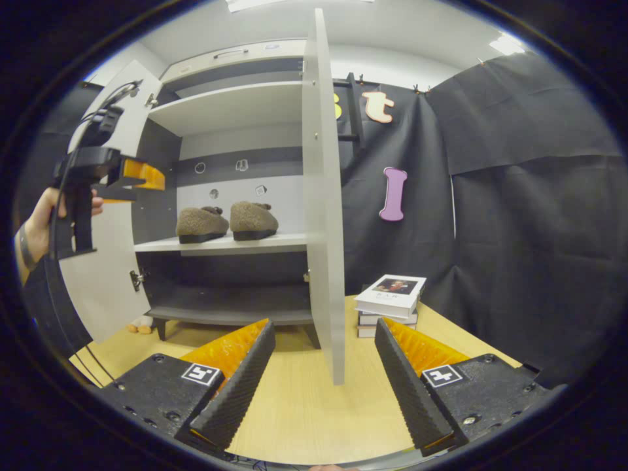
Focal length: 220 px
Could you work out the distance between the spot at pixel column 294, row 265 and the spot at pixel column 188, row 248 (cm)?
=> 37.0 centimetres.
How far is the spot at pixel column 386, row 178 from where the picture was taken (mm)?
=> 928 millimetres.
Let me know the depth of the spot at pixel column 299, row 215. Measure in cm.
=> 70.4 centimetres.
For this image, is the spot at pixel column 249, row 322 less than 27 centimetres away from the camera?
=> Nope.
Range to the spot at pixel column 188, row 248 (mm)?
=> 396 millimetres.
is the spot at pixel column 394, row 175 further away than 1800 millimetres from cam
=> Nope.
